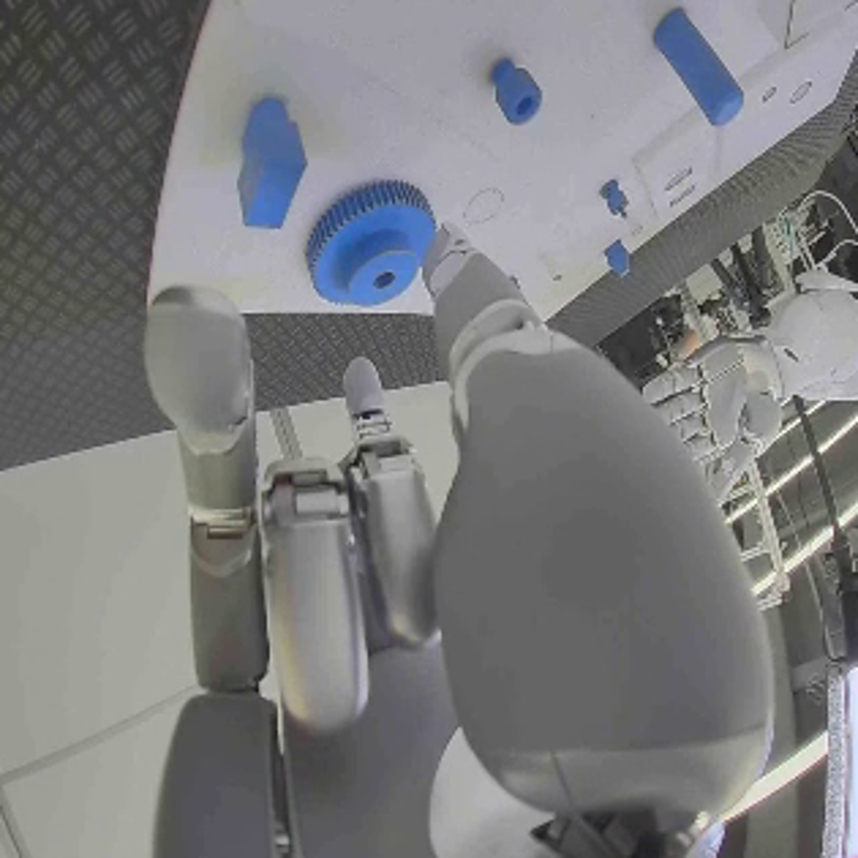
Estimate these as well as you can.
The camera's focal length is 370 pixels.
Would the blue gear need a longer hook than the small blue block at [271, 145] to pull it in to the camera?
yes
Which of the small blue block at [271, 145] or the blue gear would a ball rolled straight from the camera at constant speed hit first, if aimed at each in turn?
the small blue block
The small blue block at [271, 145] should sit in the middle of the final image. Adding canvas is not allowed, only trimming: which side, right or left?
right
